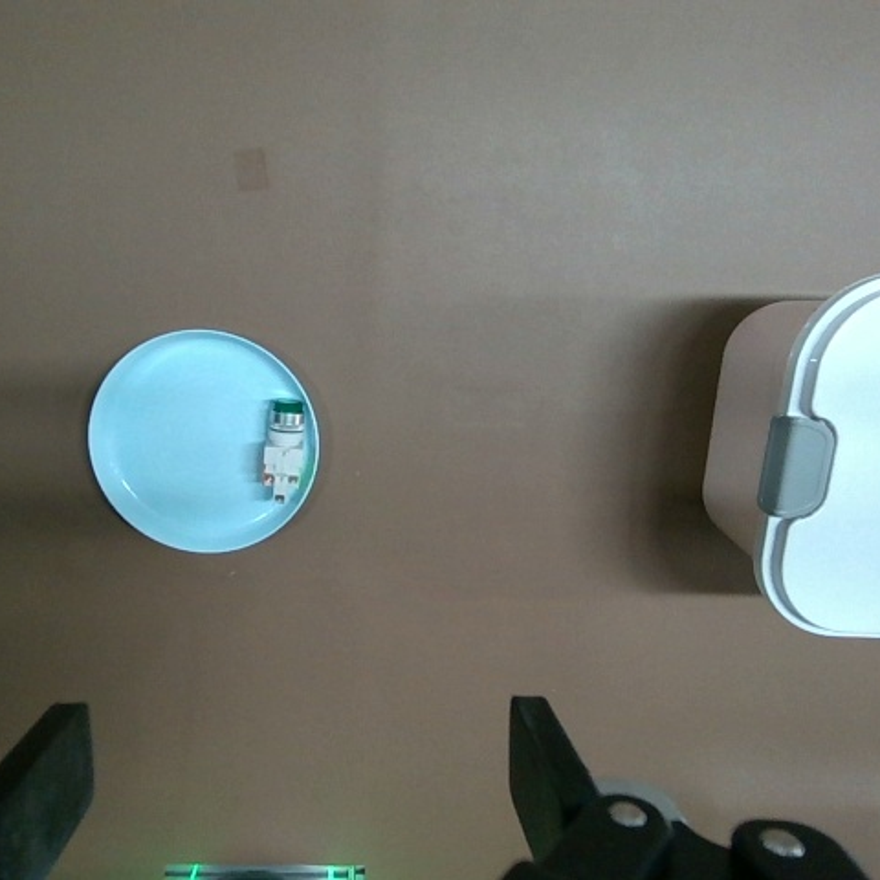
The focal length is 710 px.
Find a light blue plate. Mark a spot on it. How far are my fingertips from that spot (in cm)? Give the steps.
Where the fingertips would meet: at (304, 716), depth ≈ 16.4 cm
Light blue plate: at (182, 407), depth ≈ 57.6 cm
Ahead = object depth − fingertip depth = 57.6 − 16.4 = 41.2 cm
Right of the fingertips ≈ -12.5 cm
Down from the fingertips ≈ -9.4 cm
Straight-line distance = √(ahead² + right² + down²) = √(41.2² + (-12.5)² + (-9.4)²) = 44.1 cm
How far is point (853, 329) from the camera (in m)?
0.422
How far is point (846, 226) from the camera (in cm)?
55.3
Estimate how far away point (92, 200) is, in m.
0.539
